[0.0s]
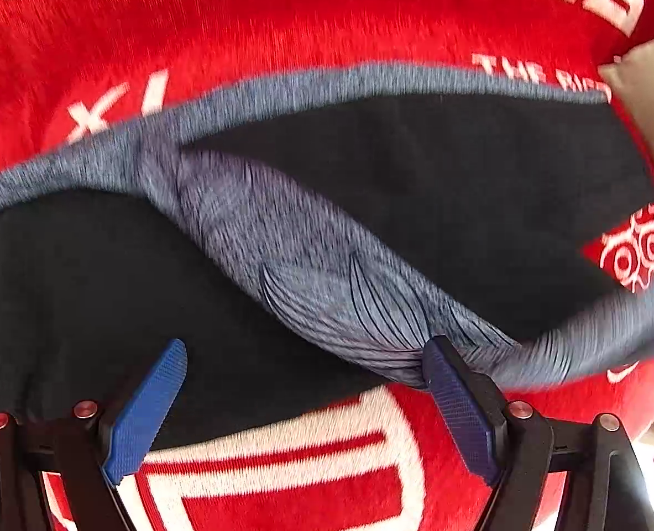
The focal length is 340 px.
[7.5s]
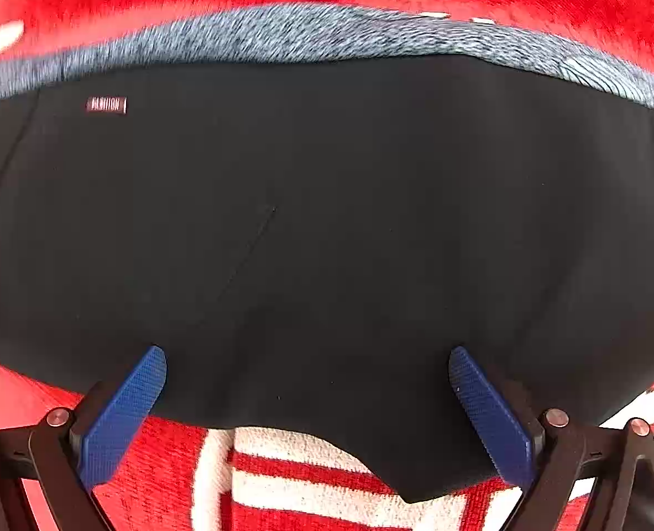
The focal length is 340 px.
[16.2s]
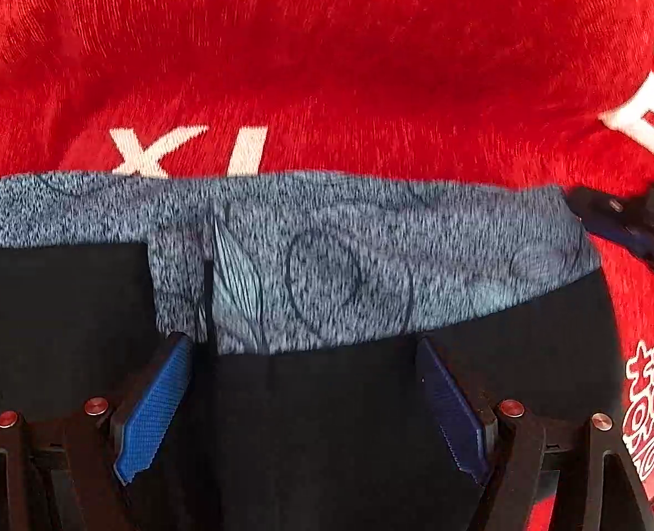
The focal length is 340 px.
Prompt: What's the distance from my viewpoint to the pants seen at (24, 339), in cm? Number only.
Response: 10.4

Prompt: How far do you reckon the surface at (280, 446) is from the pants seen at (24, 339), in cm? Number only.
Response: 12.1

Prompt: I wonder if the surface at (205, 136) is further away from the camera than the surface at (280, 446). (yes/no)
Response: yes

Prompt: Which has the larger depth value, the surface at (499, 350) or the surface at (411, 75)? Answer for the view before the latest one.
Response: surface at (411, 75)

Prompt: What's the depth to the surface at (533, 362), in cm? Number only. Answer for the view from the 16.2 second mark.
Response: 13.8

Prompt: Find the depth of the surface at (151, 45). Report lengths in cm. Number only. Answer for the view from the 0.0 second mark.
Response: 20.0

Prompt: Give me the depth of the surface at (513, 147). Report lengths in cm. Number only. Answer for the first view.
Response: 21.1

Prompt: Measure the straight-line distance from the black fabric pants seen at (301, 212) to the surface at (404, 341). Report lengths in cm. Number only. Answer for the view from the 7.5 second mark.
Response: 7.1

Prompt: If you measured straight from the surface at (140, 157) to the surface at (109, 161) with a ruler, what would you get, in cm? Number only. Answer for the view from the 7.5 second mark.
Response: 2.0

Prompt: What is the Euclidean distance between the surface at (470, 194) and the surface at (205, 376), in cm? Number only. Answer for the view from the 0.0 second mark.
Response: 18.3

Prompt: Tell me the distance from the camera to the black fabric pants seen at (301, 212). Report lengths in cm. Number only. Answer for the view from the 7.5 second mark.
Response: 14.7

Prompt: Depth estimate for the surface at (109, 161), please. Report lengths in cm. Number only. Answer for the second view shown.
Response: 14.8

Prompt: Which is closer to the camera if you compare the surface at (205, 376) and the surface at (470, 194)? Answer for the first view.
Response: surface at (205, 376)

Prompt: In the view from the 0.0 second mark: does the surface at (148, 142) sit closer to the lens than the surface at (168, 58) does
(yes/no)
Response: yes

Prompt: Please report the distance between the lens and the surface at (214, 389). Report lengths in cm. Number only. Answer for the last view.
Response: 11.6

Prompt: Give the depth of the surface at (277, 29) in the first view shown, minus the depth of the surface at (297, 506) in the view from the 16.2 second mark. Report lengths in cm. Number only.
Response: 11.1

